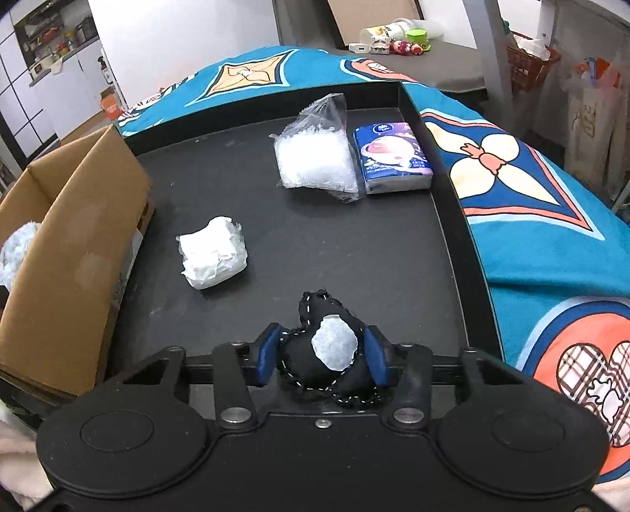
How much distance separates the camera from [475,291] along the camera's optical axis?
0.148m

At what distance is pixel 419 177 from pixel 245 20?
5.278ft

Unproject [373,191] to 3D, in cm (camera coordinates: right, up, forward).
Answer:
(3.8, 5.0, 21.4)

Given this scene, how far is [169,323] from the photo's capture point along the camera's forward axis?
17.9cm

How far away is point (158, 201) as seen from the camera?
25.7 cm

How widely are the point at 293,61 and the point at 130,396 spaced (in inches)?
21.35

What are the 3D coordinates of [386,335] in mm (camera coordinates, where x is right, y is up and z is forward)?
(36, -44, 161)

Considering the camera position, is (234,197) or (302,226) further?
(234,197)

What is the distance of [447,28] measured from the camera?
61.5 cm

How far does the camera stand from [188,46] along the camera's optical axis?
1075mm

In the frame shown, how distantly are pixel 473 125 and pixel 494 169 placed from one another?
0.071 metres

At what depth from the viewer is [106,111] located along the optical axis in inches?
56.58

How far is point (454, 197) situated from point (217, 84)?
474mm

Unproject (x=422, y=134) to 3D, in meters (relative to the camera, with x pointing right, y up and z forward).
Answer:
(0.083, 0.104, 0.221)

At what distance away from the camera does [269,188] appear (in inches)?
9.45

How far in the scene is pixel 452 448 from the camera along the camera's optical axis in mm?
43

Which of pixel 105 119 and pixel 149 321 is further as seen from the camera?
pixel 105 119

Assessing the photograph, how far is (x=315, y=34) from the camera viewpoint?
23.09 inches

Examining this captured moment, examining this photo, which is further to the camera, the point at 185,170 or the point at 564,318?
the point at 185,170

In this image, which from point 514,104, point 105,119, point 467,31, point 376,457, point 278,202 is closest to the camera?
point 376,457

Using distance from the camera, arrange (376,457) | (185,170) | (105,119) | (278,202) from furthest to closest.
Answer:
(105,119) > (185,170) > (278,202) > (376,457)

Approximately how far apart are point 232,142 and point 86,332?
0.238 metres

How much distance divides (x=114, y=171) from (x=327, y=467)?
0.757 ft
